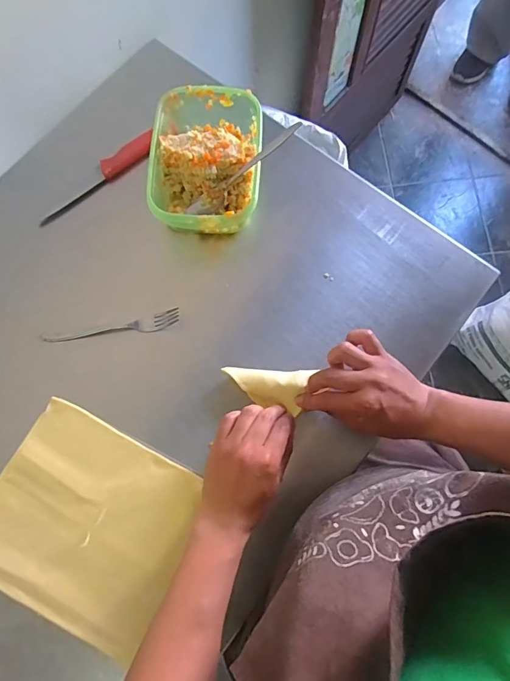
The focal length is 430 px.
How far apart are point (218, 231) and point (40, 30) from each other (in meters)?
0.350

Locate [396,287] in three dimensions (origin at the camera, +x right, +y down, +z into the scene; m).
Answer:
(0.178, -0.066, 0.545)

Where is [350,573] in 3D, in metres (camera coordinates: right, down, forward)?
(0.065, 0.157, 0.293)

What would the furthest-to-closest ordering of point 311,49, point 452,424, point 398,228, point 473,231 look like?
1. point 473,231
2. point 311,49
3. point 398,228
4. point 452,424

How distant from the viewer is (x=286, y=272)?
1.824 feet

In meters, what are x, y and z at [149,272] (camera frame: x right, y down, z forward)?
(-0.137, -0.088, 0.561)

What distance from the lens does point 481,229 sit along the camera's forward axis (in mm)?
1551

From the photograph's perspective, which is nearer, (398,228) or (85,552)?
(85,552)

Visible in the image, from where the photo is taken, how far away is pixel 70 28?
0.578 meters

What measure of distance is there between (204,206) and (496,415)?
40.8 centimetres

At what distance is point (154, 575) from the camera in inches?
17.78

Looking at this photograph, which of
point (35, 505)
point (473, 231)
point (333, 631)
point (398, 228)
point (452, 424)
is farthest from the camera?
point (473, 231)

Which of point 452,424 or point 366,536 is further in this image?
point 452,424

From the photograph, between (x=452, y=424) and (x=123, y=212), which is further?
(x=123, y=212)

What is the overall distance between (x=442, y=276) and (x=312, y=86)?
0.689 meters

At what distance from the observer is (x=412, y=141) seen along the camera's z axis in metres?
1.631

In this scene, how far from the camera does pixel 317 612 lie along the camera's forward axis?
26.5 centimetres

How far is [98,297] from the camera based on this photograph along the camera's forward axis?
1.806 ft

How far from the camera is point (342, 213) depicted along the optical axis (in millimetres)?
571

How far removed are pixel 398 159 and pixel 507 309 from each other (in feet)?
2.316

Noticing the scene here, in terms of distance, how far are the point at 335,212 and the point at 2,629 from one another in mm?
612

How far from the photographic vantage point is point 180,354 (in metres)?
0.524

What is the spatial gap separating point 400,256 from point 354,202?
0.096 m
